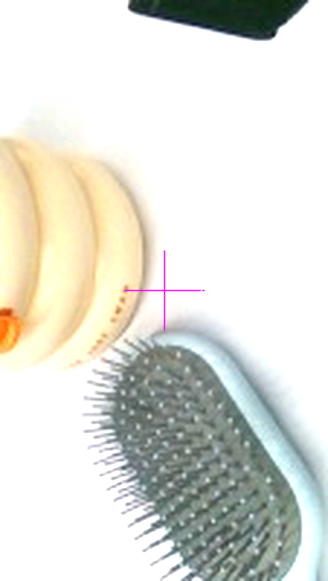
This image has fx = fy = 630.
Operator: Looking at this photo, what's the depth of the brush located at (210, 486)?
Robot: 243 mm
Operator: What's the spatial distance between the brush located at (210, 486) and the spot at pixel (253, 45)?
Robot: 177 mm
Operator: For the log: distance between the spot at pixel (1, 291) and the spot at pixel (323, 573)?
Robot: 165 mm
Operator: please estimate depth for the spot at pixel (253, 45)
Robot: 278 mm
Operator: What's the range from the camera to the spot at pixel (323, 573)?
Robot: 240 mm
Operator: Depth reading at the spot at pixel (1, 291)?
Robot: 229 mm
